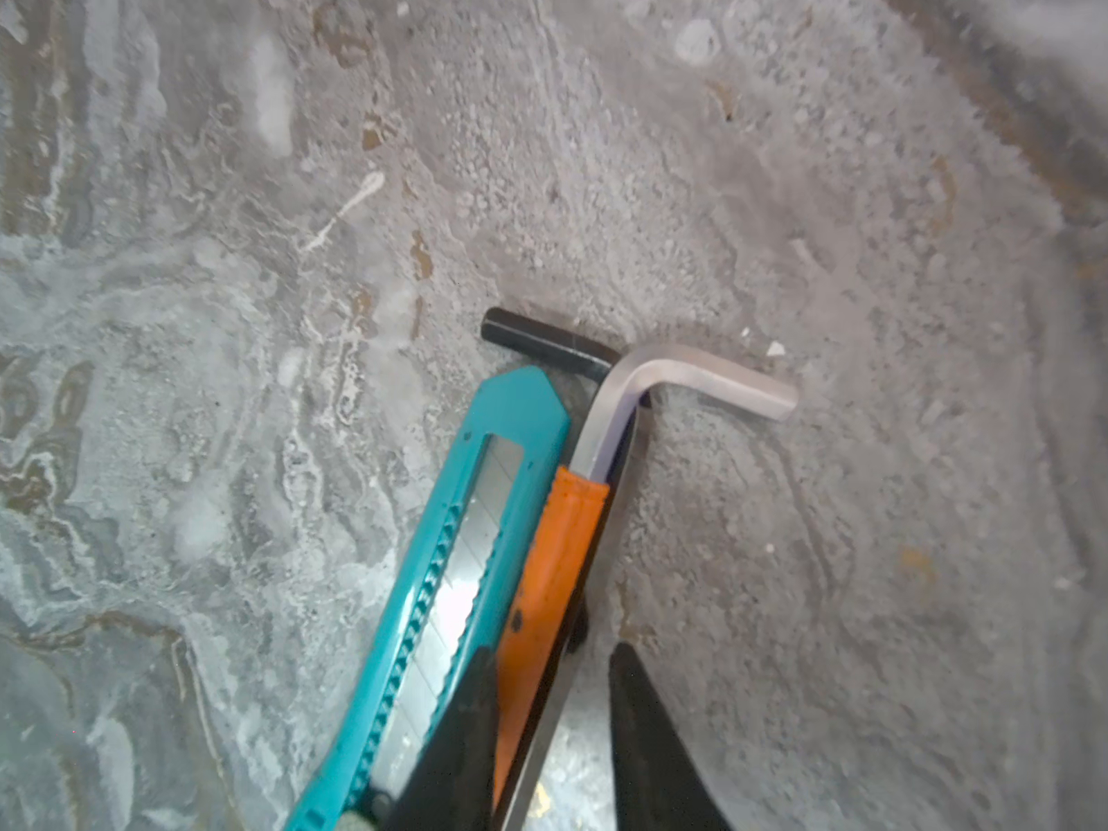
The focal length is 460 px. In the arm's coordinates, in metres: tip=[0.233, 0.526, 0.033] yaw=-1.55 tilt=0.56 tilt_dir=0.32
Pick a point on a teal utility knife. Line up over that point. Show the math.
Teal utility knife: pixel (449, 575)
Spot straight below the gripper: (546, 668)
Error right in the image ≈ -0.025 m
Error up in the image ≈ 0.015 m
Image right, in the arm's axes = (cos(yaw), sin(yaw)) = (cos(-1.55), sin(-1.55)) = (0.021, -1.000)
Image up, in the arm's axes = (-sin(yaw), cos(yaw)) = (1.000, 0.021)
Move = error right · image right + error up · image up = -0.025 · (0.021, -1.000) + 0.015 · (1.000, 0.021) = (0.014, 0.025) m
Target = tip + move = (0.233, 0.526) + (0.014, 0.025) = (0.247, 0.551) m
Length of the move = √(0.014² + 0.025²) = 0.029 m
Already lined up (within 0.02 m)? 0.029 ≥ 0.02, so no
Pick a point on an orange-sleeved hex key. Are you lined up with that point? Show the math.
Orange-sleeved hex key: pixel (550, 561)
Spot straight below the gripper: (546, 668)
Error right in the image ≈ 0.000 m
Error up in the image ≈ 0.020 m
Image right, in the arm's axes = (cos(yaw), sin(yaw)) = (cos(-1.55), sin(-1.55)) = (0.021, -1.000)
Image up, in the arm's axes = (-sin(yaw), cos(yaw)) = (1.000, 0.021)
Move = error right · image right + error up · image up = 0.000 · (0.021, -1.000) + 0.020 · (1.000, 0.021) = (0.020, 0.000) m
Target = tip + move = (0.233, 0.526) + (0.020, 0.000) = (0.253, 0.526) m
Length of the move = √(0.020² + 0.000²) = 0.02000 m
Lined up (within 0.02 m)? 0.02000 ≥ 0.02, so no
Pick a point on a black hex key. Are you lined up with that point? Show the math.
Black hex key: pixel (543, 338)
Spot straight below the gripper: (546, 668)
Error right in the image ≈ -0.003 m
Error up in the image ≈ 0.066 m
Image right, in the arm's axes = (cos(yaw), sin(yaw)) = (cos(-1.55), sin(-1.55)) = (0.021, -1.000)
Image up, in the arm's axes = (-sin(yaw), cos(yaw)) = (1.000, 0.021)
Move = error right · image right + error up · image up = -0.003 · (0.021, -1.000) + 0.066 · (1.000, 0.021) = (0.066, 0.004) m
Target = tip + move = (0.233, 0.526) + (0.066, 0.004) = (0.299, 0.530) m
Length of the move = √(0.066² + 0.004²) = 0.066 m
Lined up (within 0.02 m)? 0.066 ≥ 0.02, so no
